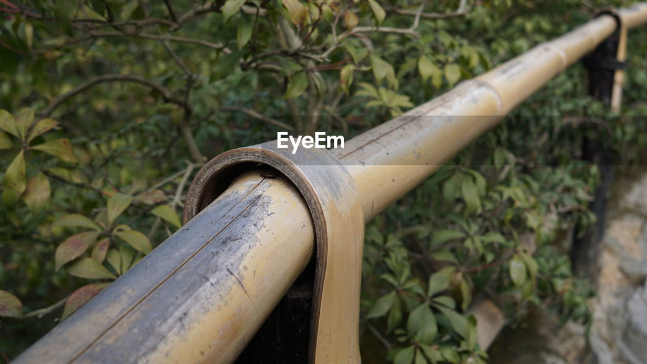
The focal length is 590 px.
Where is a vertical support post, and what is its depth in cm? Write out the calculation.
Location: (595, 148)
Edge pixels: (585, 277), (611, 14)
Size in the image = √((611 - 585)² + (277 - 14)²) = 264 px
Real size ≈ 68.0 cm
Depth = focal length × real size / size in the image = 590 × 68.0 / 264 = 152.0 cm
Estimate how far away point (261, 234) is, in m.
0.526
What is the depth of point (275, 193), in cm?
55.7
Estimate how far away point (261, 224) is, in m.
0.531
